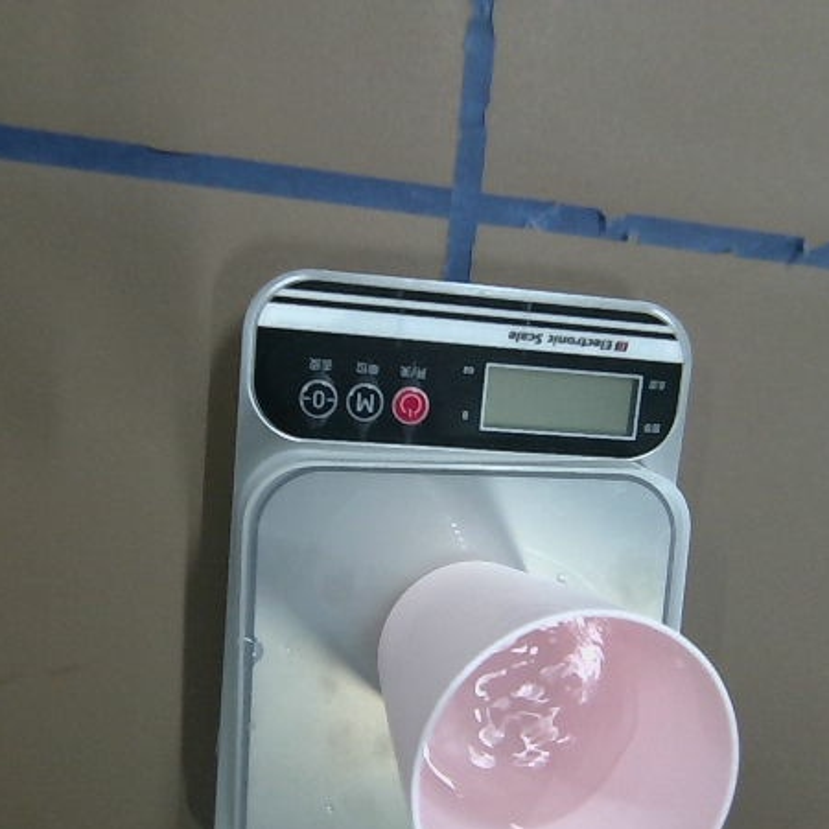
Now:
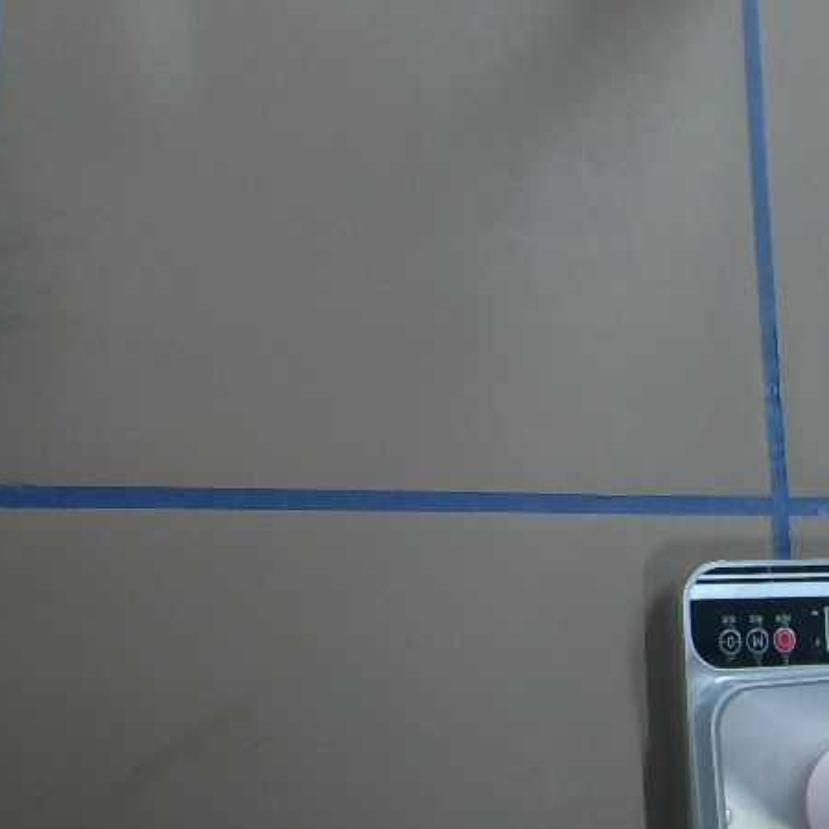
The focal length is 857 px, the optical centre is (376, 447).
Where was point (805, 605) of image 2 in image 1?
[455, 356]
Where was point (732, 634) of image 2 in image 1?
[322, 388]
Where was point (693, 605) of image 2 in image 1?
[262, 335]
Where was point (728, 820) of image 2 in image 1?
[255, 656]
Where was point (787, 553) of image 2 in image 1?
[464, 281]
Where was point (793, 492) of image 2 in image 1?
[489, 186]
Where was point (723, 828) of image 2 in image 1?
[245, 666]
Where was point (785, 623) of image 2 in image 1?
[416, 381]
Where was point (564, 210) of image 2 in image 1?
out of view
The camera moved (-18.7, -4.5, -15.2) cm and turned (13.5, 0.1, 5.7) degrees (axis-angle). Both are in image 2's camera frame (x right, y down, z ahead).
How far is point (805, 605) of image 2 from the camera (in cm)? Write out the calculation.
Match in image 1: (455, 356)
Lens distortion: small
Without the rotation = (455, 356) rotated by (-13.5, -0.1, -5.7) degrees = (454, 551)
Parallax in x = 454 - 805 = -351 px
Pixels from centre = 454 - 376 = 78 px
Depth = (focal length * move right - pixels from centre * move ahead) / parallax = (857 * (-18.7) - 78 * (-15.2)) / (-351) = (-16025.9 - (-1185.6)) / (-351) = -14840.3 / (-351) = 42.3 cm
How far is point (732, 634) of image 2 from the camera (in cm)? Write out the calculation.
Match in image 1: (322, 388)
Lens distortion: small
Without the rotation = (322, 388) rotated by (-13.5, -0.1, -5.7) degrees = (324, 597)
Parallax in x = 324 - 732 = -408 px
Pixels from centre = 324 - 376 = -52 px
Depth = (focal length * move right - pixels from centre * move ahead) / parallax = (857 * (-18.7) - (-52) * (-15.2)) / (-408) = (-16025.9 - 790.4) / (-408) = -16816.3 / (-408) = 41.2 cm
